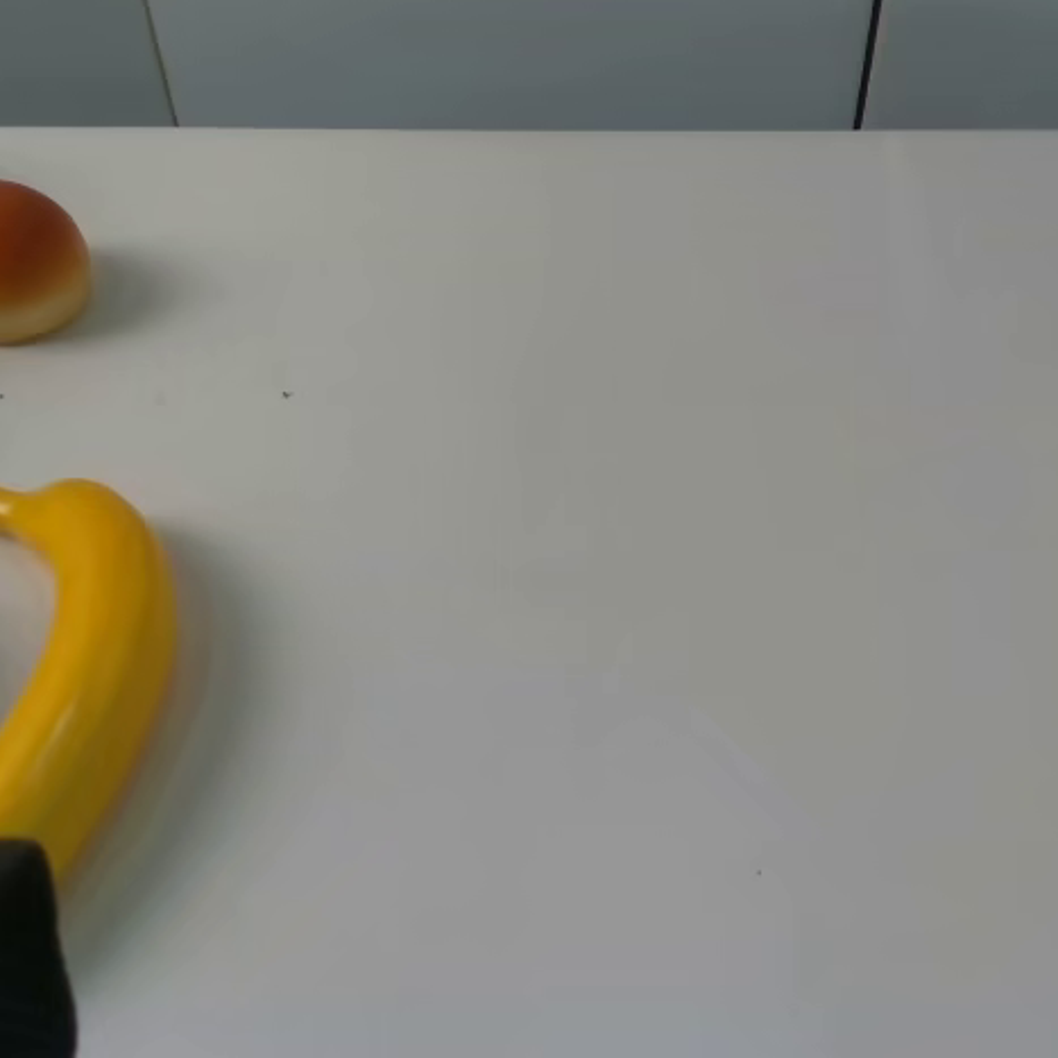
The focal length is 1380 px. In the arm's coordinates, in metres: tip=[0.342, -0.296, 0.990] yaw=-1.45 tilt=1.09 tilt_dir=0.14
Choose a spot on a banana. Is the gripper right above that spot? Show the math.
Banana: pixel (48, 775)
Going straight down, the gripper lands: below the image
Error right in the image ~ -0.142 m
Error up in the image ~ 0.140 m
Image right, in the arm's axes = (cos(yaw), sin(yaw)) = (cos(-1.45), sin(-1.45)) = (0.121, -0.993)
Image up, in the arm's axes = (-sin(yaw), cos(yaw)) = (0.993, 0.121)
Move = error right * image right + error up * image up = -0.142 * (0.121, -0.993) + 0.140 * (0.993, 0.121) = (0.122, 0.158) m
Goal = tip + move = (0.342, -0.296) + (0.122, 0.158) = (0.464, -0.138) m
Length of the move = sqrt(0.122**2 + 0.158**2) = 0.200 m
Lined up (within 0.02 m)? 0.200 >= 0.02, so no
